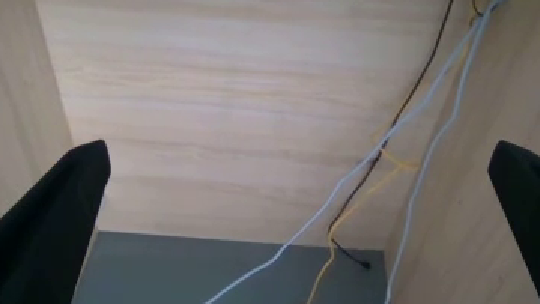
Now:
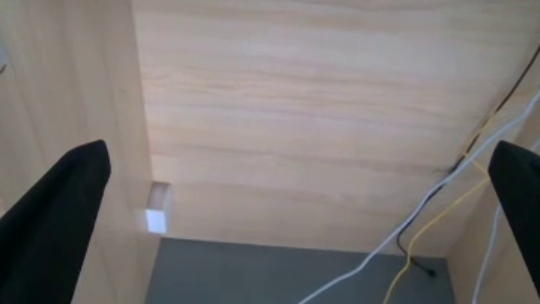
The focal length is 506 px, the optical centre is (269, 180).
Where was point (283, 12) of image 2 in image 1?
[182, 3]
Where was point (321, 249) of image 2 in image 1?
[257, 242]
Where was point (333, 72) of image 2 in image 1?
[241, 63]
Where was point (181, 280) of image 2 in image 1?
[114, 272]
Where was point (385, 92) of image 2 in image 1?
[296, 83]
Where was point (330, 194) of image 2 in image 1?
[257, 187]
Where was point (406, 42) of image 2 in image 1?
[308, 32]
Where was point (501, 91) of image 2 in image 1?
[410, 81]
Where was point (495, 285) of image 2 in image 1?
[415, 276]
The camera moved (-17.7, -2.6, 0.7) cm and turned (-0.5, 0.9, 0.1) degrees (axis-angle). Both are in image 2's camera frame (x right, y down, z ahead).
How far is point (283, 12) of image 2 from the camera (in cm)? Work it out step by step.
In image 1: (182, 3)
Lens distortion: small
Corrected for the turn = (182, 3) rotated by (0.5, -0.9, -0.1) degrees = (173, -2)
Parallax in x = 173 - 283 = -110 px
Pixels from centre = 173 - 269 = -96 px
Depth = (focal length * move right - pixels from centre * move ahead) / parallax = (506 * (-17.7) - (-96) * 0.7) / (-110) = (-8956.2 - (-67.2)) / (-110) = -8889 / (-110) = 80.8 cm
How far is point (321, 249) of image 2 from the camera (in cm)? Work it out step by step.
In image 1: (257, 242)
Lens distortion: small
Corrected for the turn = (257, 242) rotated by (0.5, -0.9, -0.1) degrees = (249, 238)
Parallax in x = 249 - 321 = -72 px
Pixels from centre = 249 - 269 = -20 px
Depth = (focal length * move right - pixels from centre * move ahead) / parallax = (506 * (-17.7) - (-20) * 0.7) / (-72) = (-8956.2 - (-14)) / (-72) = -8942.2 / (-72) = 124.2 cm
